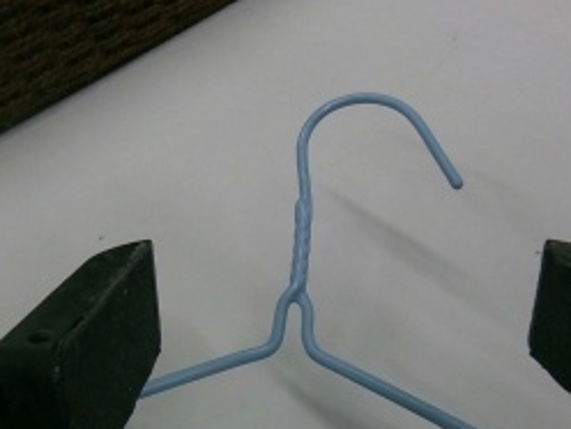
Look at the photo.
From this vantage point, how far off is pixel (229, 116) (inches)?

~11.9 inches

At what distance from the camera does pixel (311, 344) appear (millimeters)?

~194 millimeters

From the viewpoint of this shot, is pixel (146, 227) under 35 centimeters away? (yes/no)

yes

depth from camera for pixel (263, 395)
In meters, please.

~0.185 meters

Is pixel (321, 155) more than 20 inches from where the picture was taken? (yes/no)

no

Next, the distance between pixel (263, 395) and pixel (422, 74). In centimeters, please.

~20.8 centimeters

